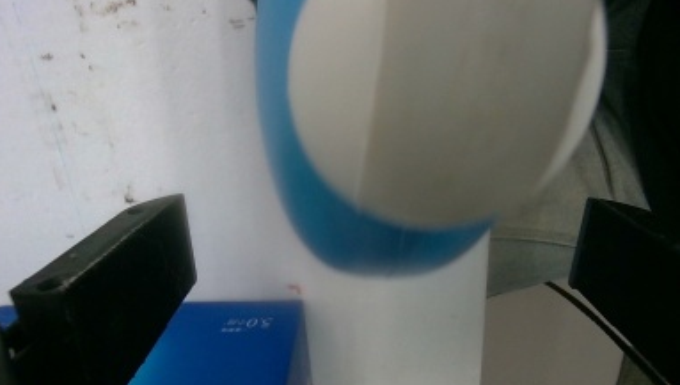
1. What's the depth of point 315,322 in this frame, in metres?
Looks like 0.304 m.
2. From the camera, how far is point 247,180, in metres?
I'd say 0.270 m.
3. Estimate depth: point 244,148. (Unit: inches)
That's 10.4 in.
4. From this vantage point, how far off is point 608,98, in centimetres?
I'd say 36.5 cm.
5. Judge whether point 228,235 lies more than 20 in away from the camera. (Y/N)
N
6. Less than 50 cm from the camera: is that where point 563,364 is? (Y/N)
N
